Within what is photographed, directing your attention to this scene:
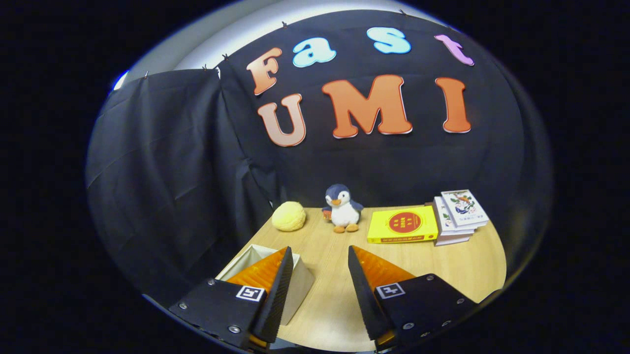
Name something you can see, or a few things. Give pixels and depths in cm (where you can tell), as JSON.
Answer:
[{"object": "penguin plush", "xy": [342, 209], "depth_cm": 63.9}, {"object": "flat yellow book", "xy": [402, 224], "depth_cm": 53.2}, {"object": "yellow round plush", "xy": [289, 216], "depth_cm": 69.3}, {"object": "wooden table", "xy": [457, 275]}]

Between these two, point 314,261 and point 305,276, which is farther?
point 314,261

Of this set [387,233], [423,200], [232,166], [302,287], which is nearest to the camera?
[302,287]

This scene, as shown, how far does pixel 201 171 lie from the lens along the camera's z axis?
0.807 meters

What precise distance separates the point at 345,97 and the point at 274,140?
509mm

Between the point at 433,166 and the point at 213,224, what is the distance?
50.61 inches

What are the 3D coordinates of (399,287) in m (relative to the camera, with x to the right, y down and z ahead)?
(0.046, 0.069, 0.066)

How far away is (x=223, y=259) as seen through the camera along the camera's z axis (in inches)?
32.26

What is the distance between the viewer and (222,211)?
93.8 centimetres

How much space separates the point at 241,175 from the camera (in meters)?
1.022

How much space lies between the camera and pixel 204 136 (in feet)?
2.691

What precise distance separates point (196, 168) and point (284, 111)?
2.160 feet

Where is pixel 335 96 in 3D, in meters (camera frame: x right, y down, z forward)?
(0.072, -0.446, 0.623)

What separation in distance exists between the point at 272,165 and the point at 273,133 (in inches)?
10.26

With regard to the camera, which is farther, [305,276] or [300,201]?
[300,201]

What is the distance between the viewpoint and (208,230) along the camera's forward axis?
800mm

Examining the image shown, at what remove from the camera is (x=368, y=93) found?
0.557 metres

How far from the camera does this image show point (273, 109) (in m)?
0.791
